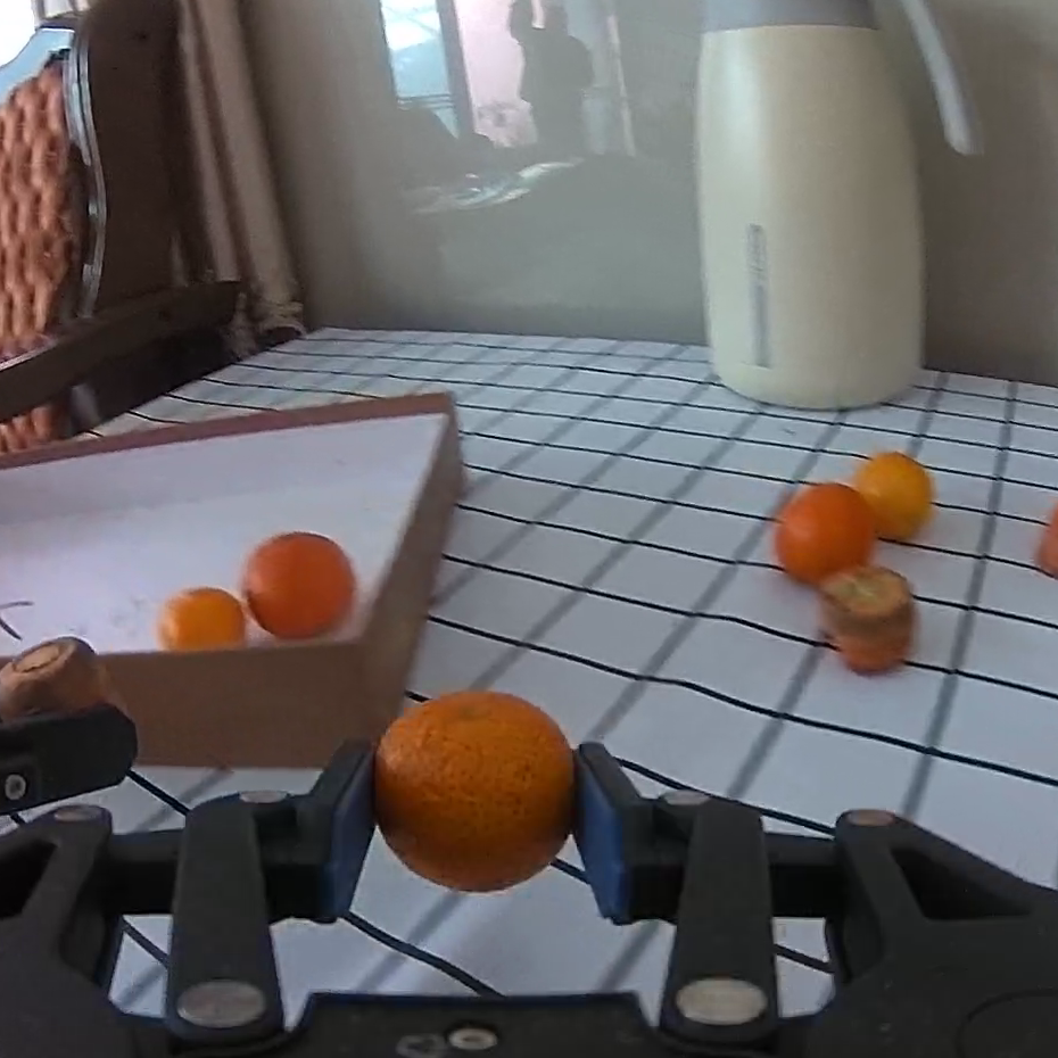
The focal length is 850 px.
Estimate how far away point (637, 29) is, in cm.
52.3
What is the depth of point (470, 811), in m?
0.12
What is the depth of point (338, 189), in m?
0.76
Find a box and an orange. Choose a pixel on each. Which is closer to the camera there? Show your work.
Box: pixel (266, 699), depth ≈ 24.0 cm
Orange: pixel (474, 787), depth ≈ 12.2 cm
Depths: 12.2 < 24.0
Closer to the camera: orange
